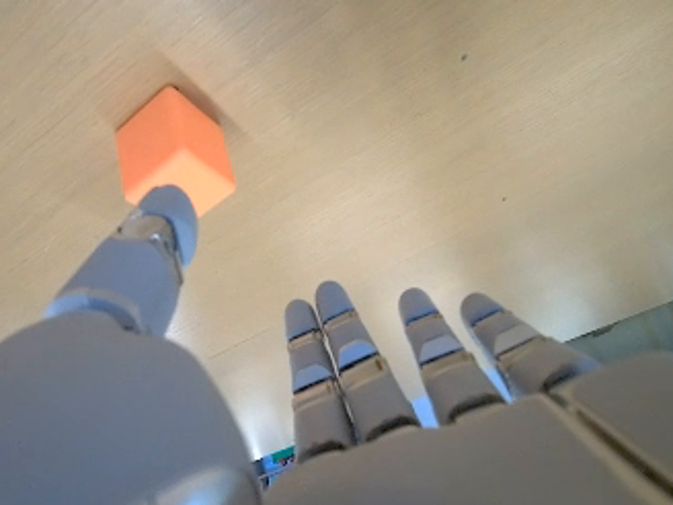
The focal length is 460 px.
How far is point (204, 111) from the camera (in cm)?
24.3
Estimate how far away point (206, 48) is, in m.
0.212
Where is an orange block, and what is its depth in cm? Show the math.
Position in the image: (171, 148)
Edges: (117, 159), (225, 145)
Apparent size = √((225 - 117)² + (159 - 145)²) = 109 px
Physical size ≈ 5.4 cm
Distance = focal length · physical size / apparent size = 460 · 5.4 / 109 = 22.8 cm
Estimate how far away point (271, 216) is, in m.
0.340
